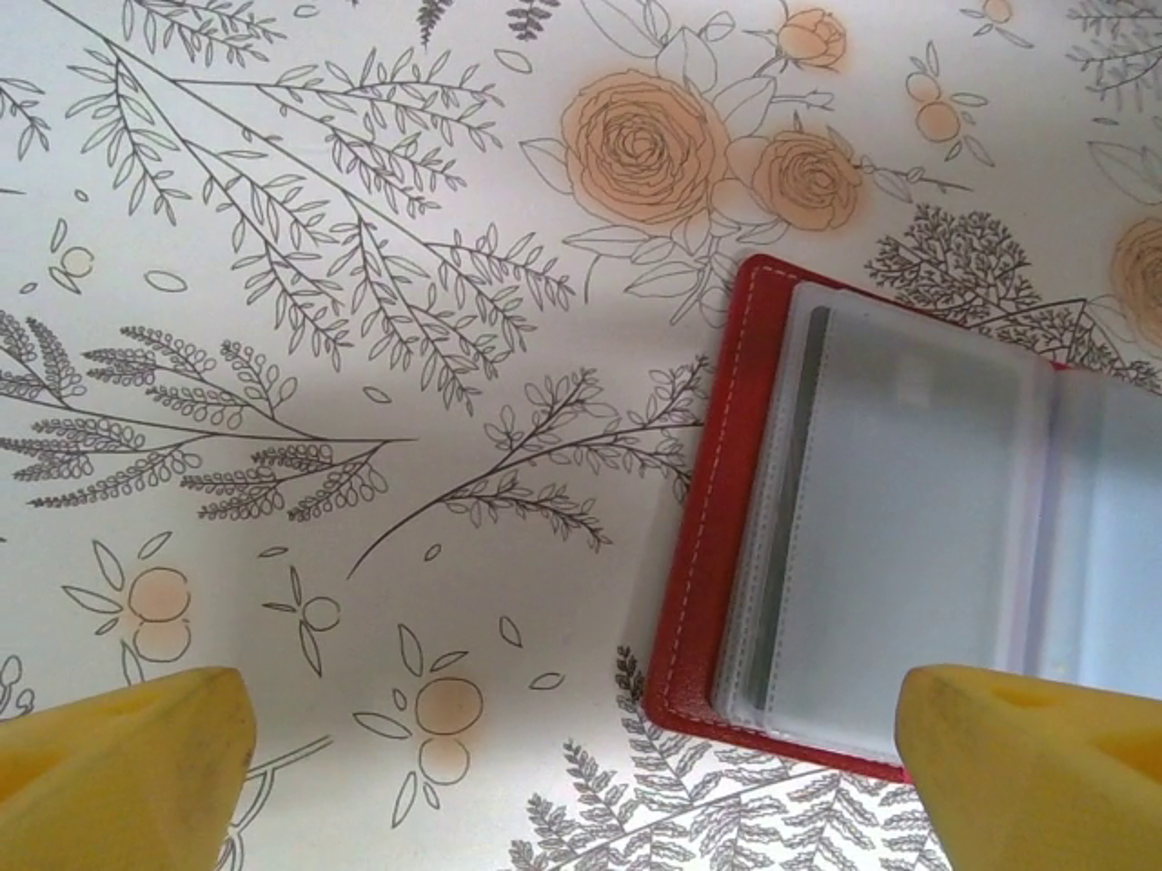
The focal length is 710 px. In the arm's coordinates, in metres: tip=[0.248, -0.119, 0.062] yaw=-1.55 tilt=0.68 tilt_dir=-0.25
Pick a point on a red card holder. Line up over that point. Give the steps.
Red card holder: at (696, 606)
Where the gripper would land: (546, 656)
Offset right in the image ≈ 0.031 m
Offset up in the image ≈ 0.009 m
Image right, in the arm's axes = (cos(yaw), sin(yaw)) = (cos(-1.55), sin(-1.55)) = (0.021, -1.000)
Image up, in the arm's axes = (-sin(yaw), cos(yaw)) = (1.000, 0.021)
Move = offset right × image right + offset up × image up = 0.031 × (0.021, -1.000) + 0.009 × (1.000, 0.021) = (0.010, -0.031) m
Target = tip + move = (0.248, -0.119) + (0.010, -0.031) = (0.258, -0.150) m
Distance to move = √(0.010² + (-0.031)²) = 0.033 m
Lined up already (within 0.02 m)? 0.033 ≥ 0.02, so no
